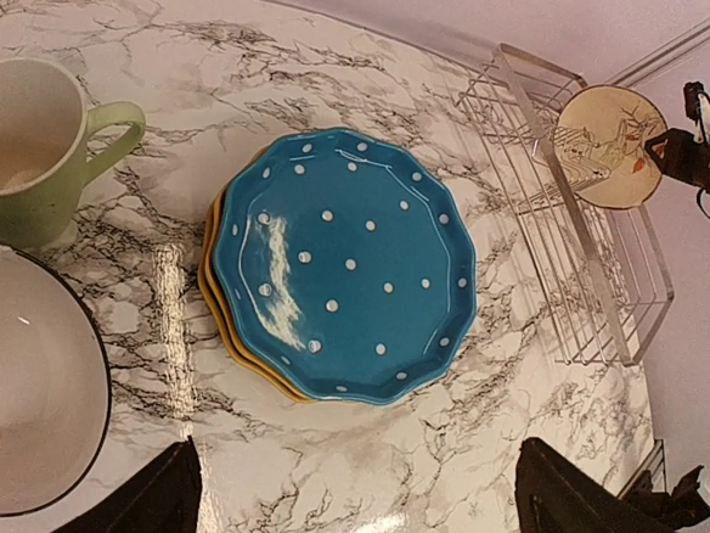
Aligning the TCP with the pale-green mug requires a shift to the left.
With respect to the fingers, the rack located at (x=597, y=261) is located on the right.
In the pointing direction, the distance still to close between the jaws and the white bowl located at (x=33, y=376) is 7.8 centimetres.
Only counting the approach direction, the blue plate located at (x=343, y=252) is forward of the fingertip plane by 19.8 centimetres.
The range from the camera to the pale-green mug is 17.8 centimetres.
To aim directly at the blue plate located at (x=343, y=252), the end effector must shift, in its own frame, down.
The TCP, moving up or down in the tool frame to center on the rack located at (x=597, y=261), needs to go 7.7 centimetres down.
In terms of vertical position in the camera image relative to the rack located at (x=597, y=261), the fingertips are further down.
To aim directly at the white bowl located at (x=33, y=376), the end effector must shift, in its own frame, down.
